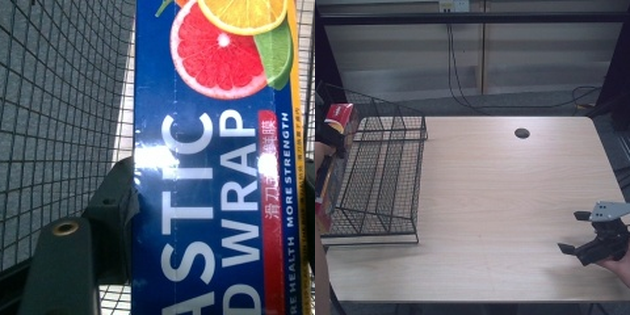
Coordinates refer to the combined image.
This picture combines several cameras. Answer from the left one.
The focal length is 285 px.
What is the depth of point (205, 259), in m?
0.07
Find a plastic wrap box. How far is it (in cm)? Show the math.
Pixel: (212, 163)
Endpoints: (133, 157), (303, 157)
Size in pixels = 303 - 133 = 170 px
True size ≈ 4.1 cm
Distance = focal length · true size / size in pixels = 285 · 4.1 / 170 = 6.9 cm
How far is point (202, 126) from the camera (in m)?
0.07
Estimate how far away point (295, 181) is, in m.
0.07
